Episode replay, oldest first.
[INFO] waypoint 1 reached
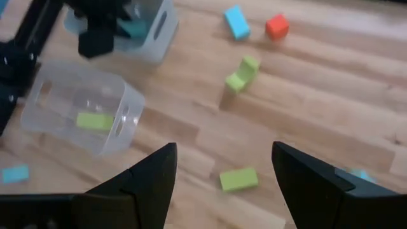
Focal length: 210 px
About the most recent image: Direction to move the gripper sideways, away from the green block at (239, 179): left.
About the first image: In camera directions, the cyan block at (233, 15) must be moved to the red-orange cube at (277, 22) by 0.073 metres right, 0.032 metres down and 0.036 metres back.
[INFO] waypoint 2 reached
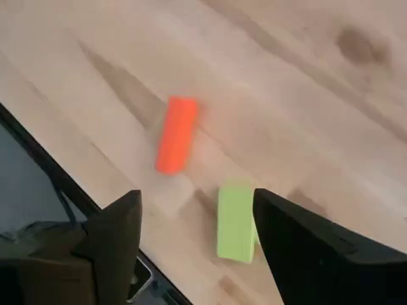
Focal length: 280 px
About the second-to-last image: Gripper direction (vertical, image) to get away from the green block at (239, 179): up.
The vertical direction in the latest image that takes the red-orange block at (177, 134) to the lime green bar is down.
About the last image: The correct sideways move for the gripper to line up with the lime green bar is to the right.
